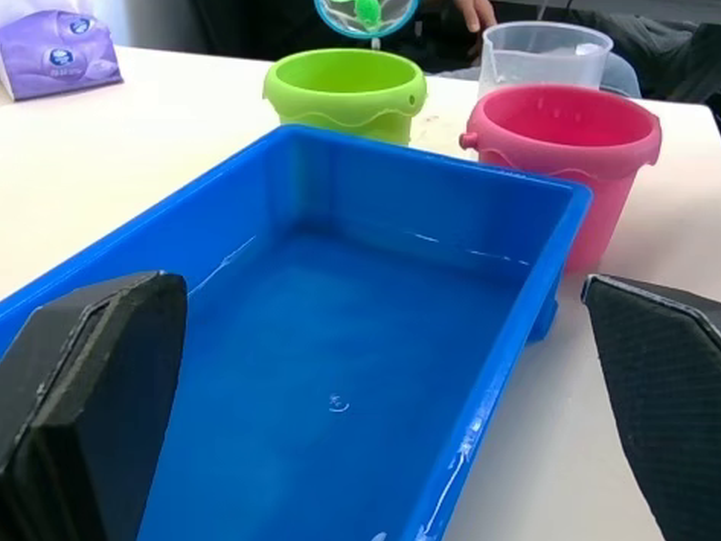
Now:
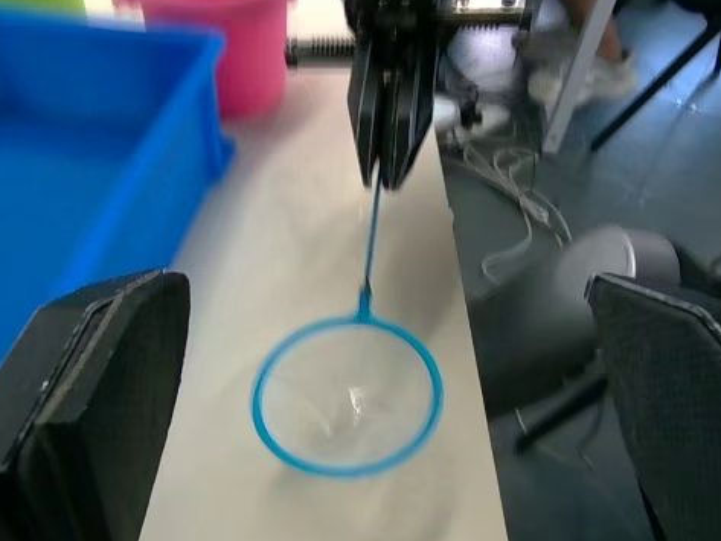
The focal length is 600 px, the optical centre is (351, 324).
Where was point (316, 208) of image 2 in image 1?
hidden
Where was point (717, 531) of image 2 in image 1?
on the gripper
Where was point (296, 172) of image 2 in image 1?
hidden
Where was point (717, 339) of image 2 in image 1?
on the gripper
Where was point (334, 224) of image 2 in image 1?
hidden
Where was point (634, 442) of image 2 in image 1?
on the gripper
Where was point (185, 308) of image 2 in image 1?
on the gripper
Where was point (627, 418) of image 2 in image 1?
on the gripper
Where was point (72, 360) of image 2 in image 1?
on the gripper
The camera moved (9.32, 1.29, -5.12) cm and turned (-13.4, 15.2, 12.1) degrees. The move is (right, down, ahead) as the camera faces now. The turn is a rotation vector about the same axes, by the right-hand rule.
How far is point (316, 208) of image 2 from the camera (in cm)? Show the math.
In image 1: hidden, so can't triangulate
Depth ≈ 37.8 cm
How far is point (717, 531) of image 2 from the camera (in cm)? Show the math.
In image 1: it moves with the camera, so can't triangulate
Depth ≈ 6.9 cm
